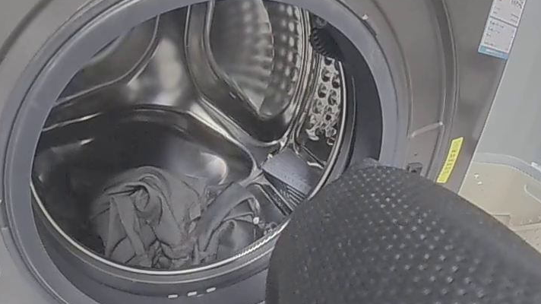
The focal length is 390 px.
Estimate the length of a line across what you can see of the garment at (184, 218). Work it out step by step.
Physical size ≈ 20.3 cm
Opposite edges: (90, 218), (261, 218)
Apparent size = 261 - 90 = 171 px
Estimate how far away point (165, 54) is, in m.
0.484
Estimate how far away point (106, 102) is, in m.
0.468
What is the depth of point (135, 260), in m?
0.392
